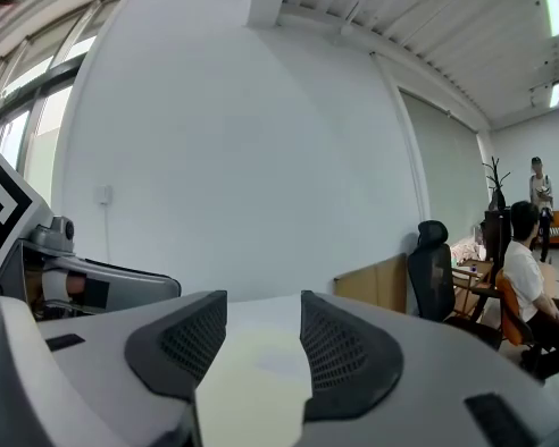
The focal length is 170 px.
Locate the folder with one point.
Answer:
[250, 398]

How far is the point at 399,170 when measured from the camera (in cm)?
103.4

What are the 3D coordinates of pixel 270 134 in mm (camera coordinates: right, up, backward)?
(-35, 431, -760)

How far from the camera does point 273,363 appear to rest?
1.539 feet

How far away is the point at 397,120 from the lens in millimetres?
1065

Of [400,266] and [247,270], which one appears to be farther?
[400,266]

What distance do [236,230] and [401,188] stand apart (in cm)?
109.3

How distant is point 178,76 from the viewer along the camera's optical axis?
0.609 m

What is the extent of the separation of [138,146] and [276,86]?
781 mm

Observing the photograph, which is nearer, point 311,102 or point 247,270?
point 247,270

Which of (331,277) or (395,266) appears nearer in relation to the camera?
(331,277)

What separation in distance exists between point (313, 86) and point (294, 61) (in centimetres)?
21.8

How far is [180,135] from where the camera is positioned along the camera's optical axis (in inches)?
24.99

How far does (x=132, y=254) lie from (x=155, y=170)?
0.384 m

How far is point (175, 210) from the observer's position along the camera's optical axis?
0.642m

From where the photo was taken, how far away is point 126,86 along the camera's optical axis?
0.524 metres

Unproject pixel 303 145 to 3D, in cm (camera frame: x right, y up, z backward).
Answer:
(12.9, 39.1, -81.2)

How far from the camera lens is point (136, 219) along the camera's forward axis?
59.2 cm
